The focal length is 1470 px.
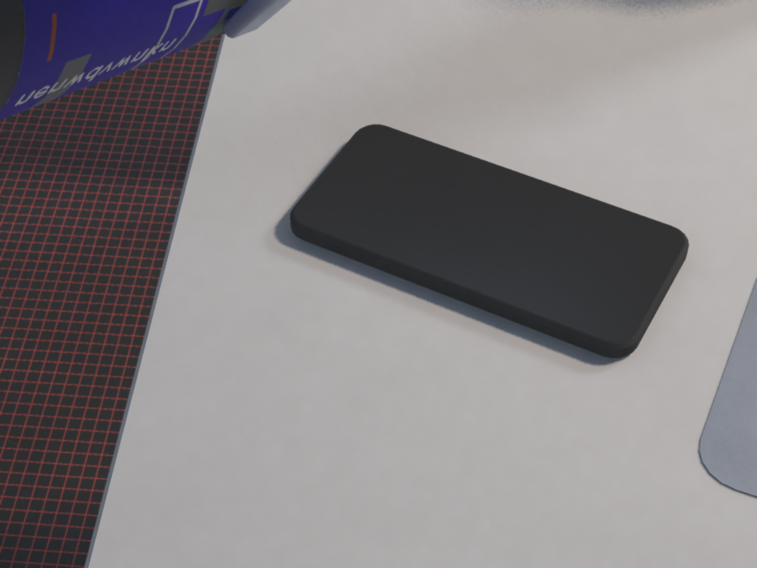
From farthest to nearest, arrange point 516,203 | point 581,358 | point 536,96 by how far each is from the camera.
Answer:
point 536,96 > point 516,203 > point 581,358

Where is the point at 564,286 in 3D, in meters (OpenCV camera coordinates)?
(0.073, 0.001, 0.578)

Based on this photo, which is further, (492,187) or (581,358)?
(492,187)

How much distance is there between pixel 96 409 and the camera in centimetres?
131.0

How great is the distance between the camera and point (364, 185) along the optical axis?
2.028ft

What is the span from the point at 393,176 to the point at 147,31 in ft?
1.03

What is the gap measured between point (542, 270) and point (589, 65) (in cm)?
14.4

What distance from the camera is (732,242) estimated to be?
0.61m

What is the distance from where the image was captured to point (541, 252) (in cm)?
59.1

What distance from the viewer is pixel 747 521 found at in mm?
513

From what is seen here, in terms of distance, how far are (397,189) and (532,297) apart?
8.1 cm

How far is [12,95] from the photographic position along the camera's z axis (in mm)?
286

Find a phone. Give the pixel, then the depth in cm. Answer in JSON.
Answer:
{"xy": [494, 238], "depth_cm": 59.6}

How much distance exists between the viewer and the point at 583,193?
62.6 centimetres

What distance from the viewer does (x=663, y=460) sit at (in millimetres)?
531

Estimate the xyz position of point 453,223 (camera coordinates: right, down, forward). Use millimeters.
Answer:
(31, -25, 602)

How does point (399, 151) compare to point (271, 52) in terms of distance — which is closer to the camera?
point (399, 151)

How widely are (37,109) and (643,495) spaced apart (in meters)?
1.20
